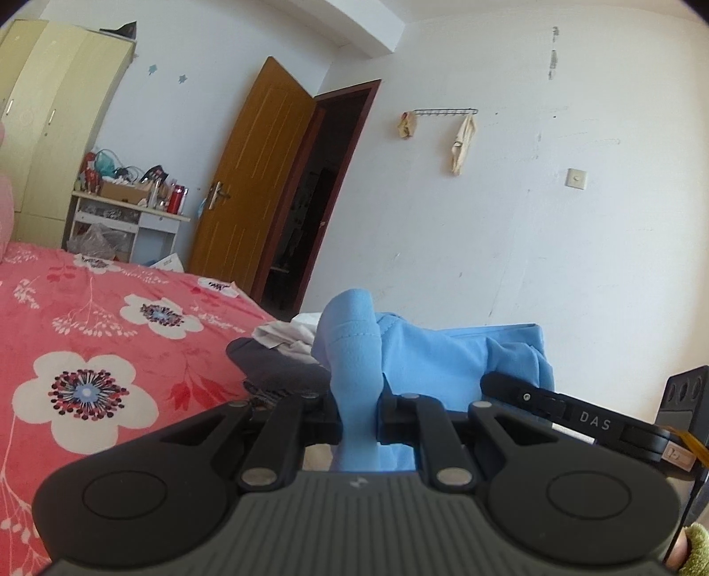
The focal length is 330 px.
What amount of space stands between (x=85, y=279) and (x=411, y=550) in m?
1.028

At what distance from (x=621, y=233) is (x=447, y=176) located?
0.876 metres

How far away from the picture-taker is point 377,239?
1780 millimetres

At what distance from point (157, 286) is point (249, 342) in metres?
0.653

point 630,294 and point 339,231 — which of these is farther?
point 339,231

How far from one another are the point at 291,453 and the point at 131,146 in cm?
250.6

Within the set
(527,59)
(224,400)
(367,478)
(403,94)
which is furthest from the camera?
(403,94)

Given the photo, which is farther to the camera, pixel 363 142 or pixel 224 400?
pixel 363 142

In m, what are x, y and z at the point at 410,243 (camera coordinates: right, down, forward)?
(0.266, -0.304, 1.627)

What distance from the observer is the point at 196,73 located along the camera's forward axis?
178.0 centimetres

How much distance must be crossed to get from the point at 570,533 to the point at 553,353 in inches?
51.12

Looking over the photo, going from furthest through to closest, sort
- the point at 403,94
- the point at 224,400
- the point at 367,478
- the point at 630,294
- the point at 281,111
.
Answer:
1. the point at 281,111
2. the point at 403,94
3. the point at 630,294
4. the point at 224,400
5. the point at 367,478

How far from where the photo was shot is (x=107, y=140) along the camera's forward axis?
1.565 meters

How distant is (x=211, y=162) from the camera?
2.100m

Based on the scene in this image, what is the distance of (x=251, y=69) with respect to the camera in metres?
2.005

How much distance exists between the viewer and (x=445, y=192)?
4.982ft

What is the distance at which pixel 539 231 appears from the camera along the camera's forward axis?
3.915 ft

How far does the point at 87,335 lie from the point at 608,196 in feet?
5.472

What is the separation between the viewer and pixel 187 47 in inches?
64.40

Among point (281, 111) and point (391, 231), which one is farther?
point (281, 111)

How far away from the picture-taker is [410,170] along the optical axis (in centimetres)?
168.3

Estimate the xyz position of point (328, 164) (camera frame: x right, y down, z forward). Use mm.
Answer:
(-224, -1110, 2469)

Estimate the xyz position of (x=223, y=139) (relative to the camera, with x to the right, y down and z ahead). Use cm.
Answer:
(-97.9, -121.6, 209.8)
